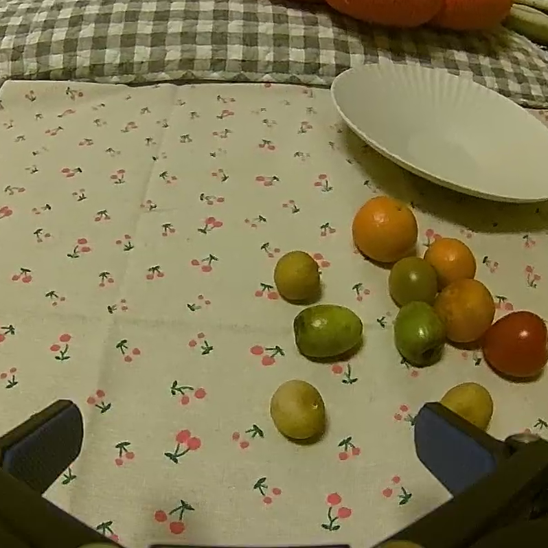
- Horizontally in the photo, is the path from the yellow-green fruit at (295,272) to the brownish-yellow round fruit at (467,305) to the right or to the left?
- Right
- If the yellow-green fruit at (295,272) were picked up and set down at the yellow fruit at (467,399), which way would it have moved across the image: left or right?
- Right
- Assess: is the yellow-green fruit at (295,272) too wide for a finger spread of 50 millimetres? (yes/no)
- No
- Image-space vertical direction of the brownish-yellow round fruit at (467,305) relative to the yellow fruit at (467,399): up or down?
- Up
